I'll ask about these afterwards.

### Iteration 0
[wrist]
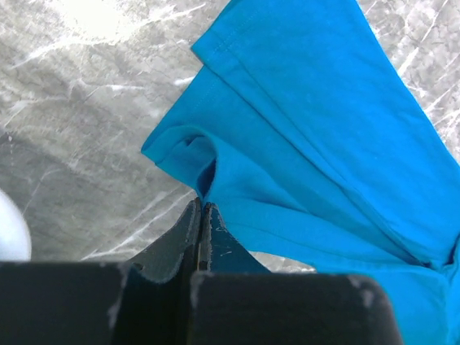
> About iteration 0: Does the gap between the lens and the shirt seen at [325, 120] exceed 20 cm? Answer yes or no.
Yes.
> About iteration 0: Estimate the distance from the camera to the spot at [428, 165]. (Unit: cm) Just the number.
34.8

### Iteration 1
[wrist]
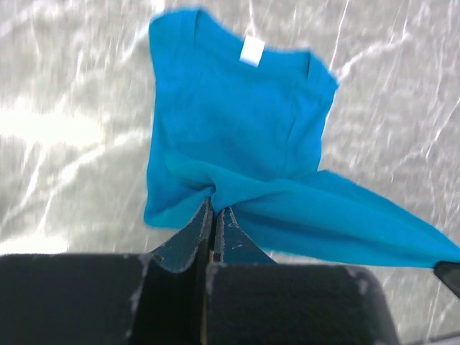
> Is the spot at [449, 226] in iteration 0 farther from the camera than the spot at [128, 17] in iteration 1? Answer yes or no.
Yes.
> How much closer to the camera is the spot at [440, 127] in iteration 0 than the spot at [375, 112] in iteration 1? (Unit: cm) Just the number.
8.4
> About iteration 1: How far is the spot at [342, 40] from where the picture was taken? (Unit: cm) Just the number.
39.7
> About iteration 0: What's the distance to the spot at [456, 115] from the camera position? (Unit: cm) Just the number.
34.5
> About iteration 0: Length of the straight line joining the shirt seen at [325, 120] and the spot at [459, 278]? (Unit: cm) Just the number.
32.0
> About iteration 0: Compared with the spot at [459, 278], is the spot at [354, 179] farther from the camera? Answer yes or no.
No.
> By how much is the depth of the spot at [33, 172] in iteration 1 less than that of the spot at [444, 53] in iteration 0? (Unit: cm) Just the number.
4.4
